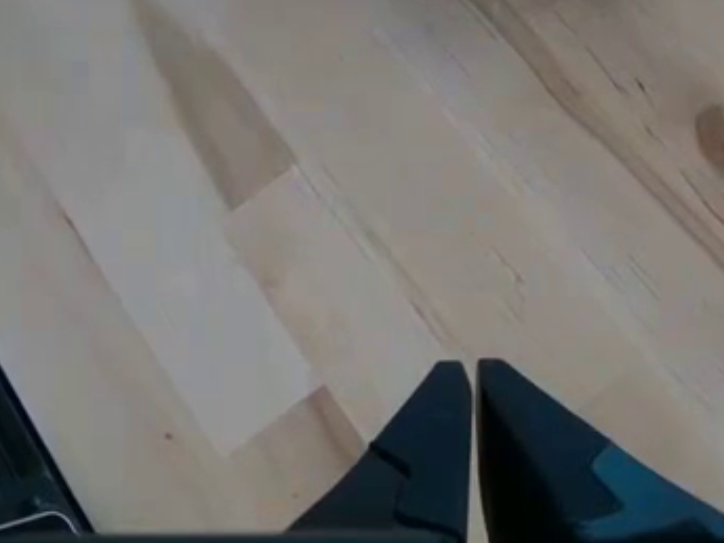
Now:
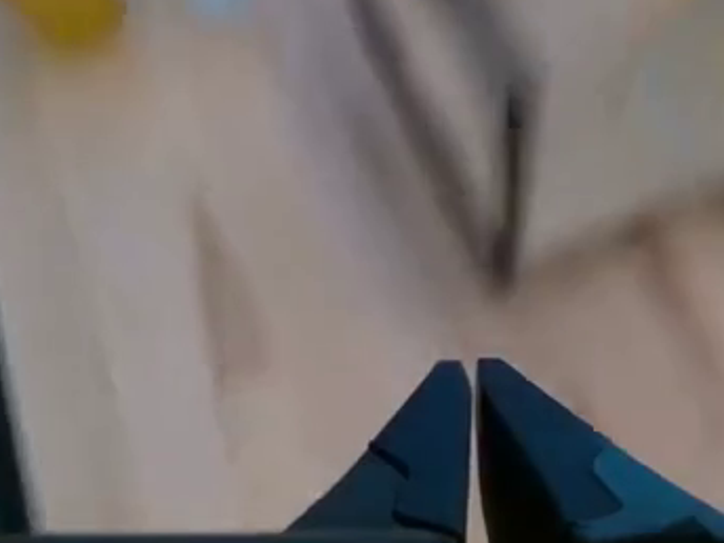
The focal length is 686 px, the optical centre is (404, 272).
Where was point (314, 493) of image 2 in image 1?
[394, 300]
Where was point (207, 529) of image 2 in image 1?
[264, 383]
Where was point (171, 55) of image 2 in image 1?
out of view
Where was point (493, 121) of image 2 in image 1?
out of view
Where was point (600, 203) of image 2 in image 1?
out of view
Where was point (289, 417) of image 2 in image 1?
[332, 214]
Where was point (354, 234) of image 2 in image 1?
out of view
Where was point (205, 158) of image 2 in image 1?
out of view
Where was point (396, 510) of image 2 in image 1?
on the gripper
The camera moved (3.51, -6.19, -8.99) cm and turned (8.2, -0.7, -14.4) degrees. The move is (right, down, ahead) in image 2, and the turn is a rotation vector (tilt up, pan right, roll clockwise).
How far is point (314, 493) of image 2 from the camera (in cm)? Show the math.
Match in image 1: (394, 300)
Lens distortion: small
Without the rotation = (394, 300) rotated by (-8.2, 0.7, 14.4) degrees = (383, 396)
Parallax in y = 396 - 493 = -97 px
Pixels from centre = 396 - 272 = 124 px
Depth = (focal length * move down - pixels from centre * move ahead) / parallax = (686 * (-6.19) - 124 * (-8.99)) / (-97) = (-4246.34 - (-1114.76)) / (-97) = -3131.58 / (-97) = 32.3 cm
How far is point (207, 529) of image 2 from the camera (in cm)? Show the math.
Match in image 1: (264, 383)
Lens distortion: small
Without the rotation = (264, 383) rotated by (-8.2, 0.7, 14.4) degrees = (232, 446)
Parallax in y = 446 - 529 = -83 px
Pixels from centre = 446 - 272 = 174 px
Depth = (focal length * move down - pixels from centre * move ahead) / parallax = (686 * (-6.19) - 174 * (-8.99)) / (-83) = (-4246.34 - (-1564.26)) / (-83) = -2682.08 / (-83) = 32.3 cm
